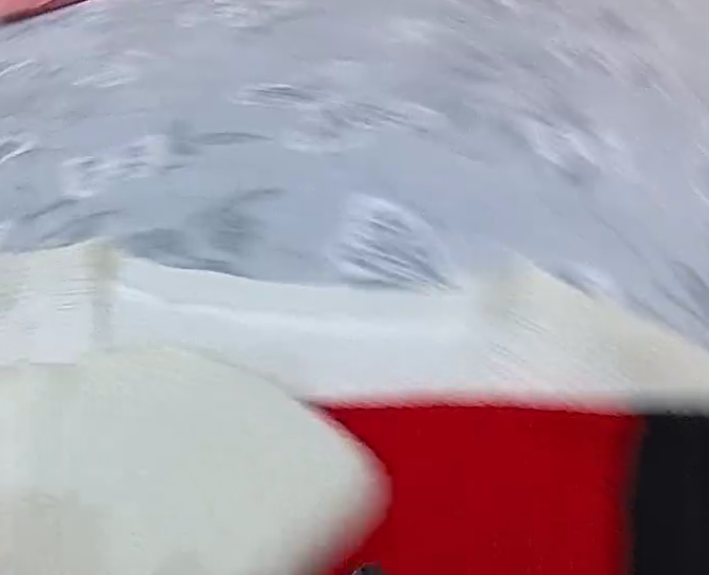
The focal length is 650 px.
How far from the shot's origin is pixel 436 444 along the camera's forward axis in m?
0.21

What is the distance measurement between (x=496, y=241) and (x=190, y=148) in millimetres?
187

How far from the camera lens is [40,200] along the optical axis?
343mm

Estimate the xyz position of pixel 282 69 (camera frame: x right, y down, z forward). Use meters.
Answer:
(-0.044, -0.161, 0.461)

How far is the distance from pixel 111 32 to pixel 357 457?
1.736 ft

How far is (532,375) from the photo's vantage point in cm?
24.0

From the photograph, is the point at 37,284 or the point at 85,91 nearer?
the point at 37,284

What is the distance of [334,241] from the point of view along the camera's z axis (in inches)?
11.94

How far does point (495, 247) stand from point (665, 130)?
0.21m

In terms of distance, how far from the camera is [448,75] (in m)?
0.45

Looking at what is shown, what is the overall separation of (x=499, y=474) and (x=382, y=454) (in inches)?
1.53

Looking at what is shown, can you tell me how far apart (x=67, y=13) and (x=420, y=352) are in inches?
24.55

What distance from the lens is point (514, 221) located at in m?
0.32

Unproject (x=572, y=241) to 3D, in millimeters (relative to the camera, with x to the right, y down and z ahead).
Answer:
(107, -26, 307)

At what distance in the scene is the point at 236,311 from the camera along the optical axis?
269 millimetres

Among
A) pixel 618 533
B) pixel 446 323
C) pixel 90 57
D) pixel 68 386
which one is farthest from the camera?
pixel 90 57

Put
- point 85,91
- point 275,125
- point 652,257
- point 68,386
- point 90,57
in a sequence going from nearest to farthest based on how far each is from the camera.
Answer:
point 68,386 < point 652,257 < point 275,125 < point 85,91 < point 90,57

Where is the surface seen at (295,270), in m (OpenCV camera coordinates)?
(-0.026, -0.007, 0.288)

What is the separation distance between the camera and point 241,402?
0.22 m

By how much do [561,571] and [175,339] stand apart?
0.560ft

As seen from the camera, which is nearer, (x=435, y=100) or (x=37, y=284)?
(x=37, y=284)

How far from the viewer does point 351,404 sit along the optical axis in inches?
8.95

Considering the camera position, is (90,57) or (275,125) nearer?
(275,125)
